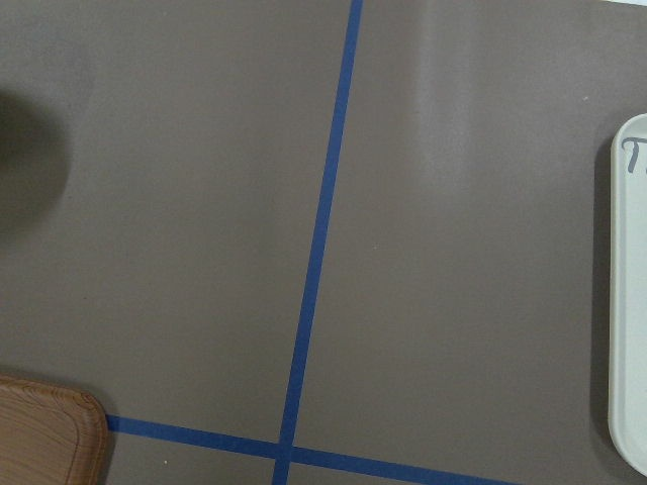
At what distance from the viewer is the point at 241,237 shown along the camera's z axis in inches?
14.06

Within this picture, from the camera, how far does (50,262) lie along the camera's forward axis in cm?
35.3

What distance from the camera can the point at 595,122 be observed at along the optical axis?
1.240ft

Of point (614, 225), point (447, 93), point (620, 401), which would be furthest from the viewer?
point (447, 93)

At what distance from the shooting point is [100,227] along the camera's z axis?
1.181ft

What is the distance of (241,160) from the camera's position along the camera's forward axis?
0.372m

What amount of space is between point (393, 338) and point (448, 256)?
7.5 cm

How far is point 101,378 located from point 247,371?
0.339 ft

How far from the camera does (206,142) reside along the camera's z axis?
1.234ft

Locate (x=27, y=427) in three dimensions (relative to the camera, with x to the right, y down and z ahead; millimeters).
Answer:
(-198, 122, 313)

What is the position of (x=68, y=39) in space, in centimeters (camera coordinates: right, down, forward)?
(-21.9, -17.6, 40.0)

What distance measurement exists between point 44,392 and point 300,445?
17.9 cm

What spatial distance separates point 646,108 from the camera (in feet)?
1.248

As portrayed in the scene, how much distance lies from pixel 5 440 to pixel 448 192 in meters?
0.357

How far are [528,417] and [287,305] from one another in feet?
0.606

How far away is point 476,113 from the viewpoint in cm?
38.0

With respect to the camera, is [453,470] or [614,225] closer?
[453,470]

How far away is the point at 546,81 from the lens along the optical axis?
387 mm

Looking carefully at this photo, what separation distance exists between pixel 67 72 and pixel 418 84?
0.960 ft

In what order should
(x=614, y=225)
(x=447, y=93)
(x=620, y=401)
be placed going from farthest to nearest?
(x=447, y=93), (x=614, y=225), (x=620, y=401)

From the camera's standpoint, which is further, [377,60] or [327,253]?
[377,60]

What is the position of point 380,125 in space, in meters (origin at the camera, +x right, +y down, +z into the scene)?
(0.046, -0.096, 0.379)

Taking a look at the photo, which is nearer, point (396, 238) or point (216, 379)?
point (216, 379)
